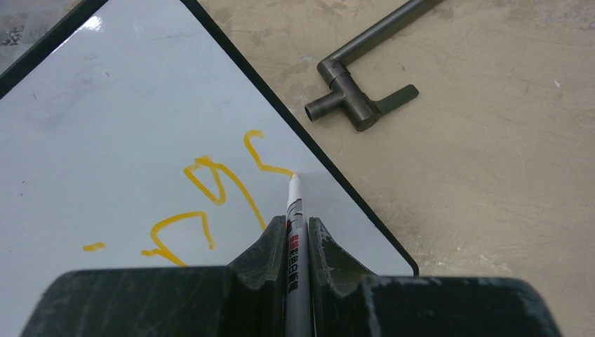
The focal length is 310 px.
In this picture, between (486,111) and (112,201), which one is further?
(486,111)

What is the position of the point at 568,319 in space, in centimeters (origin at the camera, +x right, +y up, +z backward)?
(22.3, -12.4, -25.4)

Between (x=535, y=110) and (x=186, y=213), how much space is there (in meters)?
0.33

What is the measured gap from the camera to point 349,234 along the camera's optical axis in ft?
0.69

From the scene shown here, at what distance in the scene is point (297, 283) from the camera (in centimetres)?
8.1

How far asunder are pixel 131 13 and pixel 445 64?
29.9cm

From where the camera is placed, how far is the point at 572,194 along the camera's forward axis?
271 mm

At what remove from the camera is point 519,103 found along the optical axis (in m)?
0.30

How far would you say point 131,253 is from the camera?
167 mm

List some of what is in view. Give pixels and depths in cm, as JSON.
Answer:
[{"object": "white marker pen", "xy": [293, 210], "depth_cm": 14.3}, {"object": "dark metal T-shaped rod", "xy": [355, 103], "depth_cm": 31.0}, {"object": "board", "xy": [105, 140], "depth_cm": 14.3}]

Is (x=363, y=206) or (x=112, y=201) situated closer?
(x=112, y=201)

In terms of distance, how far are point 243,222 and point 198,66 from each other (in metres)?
0.09

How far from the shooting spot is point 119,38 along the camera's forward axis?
131mm

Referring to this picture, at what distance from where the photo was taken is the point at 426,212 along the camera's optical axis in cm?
29.6

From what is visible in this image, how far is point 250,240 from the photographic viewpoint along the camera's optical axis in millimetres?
188

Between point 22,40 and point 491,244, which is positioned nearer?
point 491,244

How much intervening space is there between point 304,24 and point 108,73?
28.9 centimetres

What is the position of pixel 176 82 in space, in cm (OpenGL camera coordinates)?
(-6.0, 4.3, -14.4)
